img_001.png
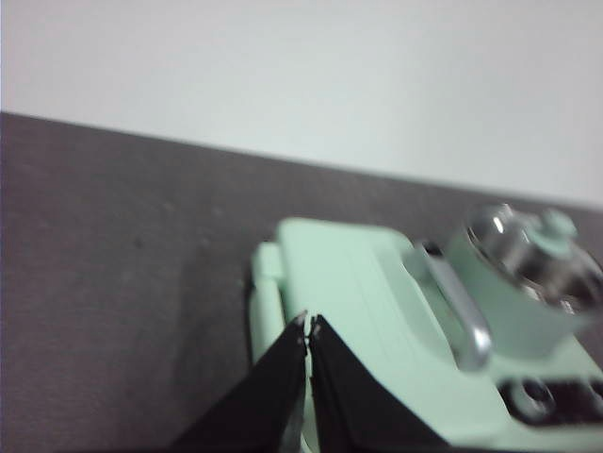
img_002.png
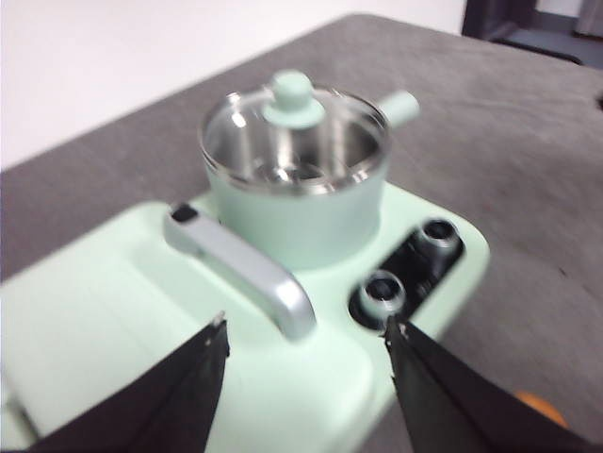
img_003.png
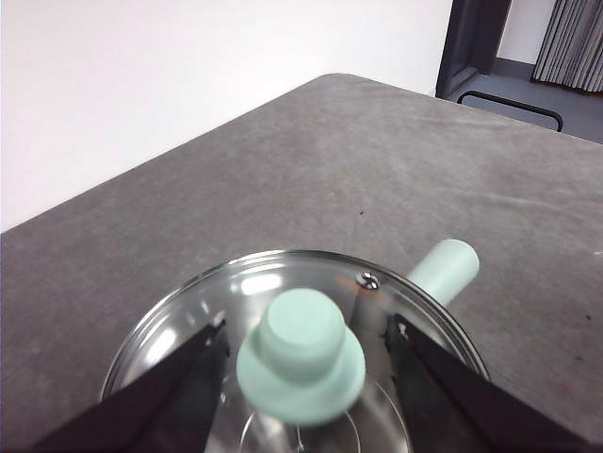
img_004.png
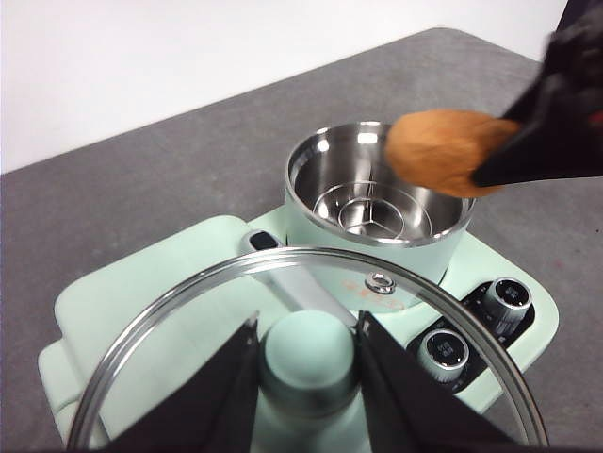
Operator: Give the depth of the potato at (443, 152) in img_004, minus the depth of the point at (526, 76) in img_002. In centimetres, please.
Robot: -49.9 cm
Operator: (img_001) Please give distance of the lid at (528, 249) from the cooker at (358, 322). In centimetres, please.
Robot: ~20.3 cm
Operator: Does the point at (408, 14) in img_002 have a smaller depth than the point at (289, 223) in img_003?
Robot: No
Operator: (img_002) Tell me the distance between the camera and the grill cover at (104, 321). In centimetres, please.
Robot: ~29.3 cm
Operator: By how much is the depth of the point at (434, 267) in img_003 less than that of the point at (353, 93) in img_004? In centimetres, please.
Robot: 46.8 cm
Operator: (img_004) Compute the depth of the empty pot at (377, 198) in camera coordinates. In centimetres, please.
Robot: ~42.4 cm
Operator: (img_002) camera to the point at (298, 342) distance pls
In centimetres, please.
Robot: ~27.4 cm
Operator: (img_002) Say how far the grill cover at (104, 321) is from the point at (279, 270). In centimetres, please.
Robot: ~12.8 cm
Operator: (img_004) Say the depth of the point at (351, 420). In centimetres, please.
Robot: ~12.3 cm
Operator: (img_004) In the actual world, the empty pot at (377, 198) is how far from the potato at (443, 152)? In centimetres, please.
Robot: ~17.8 cm
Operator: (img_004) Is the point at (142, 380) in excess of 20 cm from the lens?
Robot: Yes
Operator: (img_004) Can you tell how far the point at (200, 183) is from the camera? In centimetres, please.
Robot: ~55.7 cm
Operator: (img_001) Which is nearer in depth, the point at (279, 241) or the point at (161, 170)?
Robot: The point at (279, 241)
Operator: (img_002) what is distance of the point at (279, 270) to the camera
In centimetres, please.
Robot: ~27.1 cm
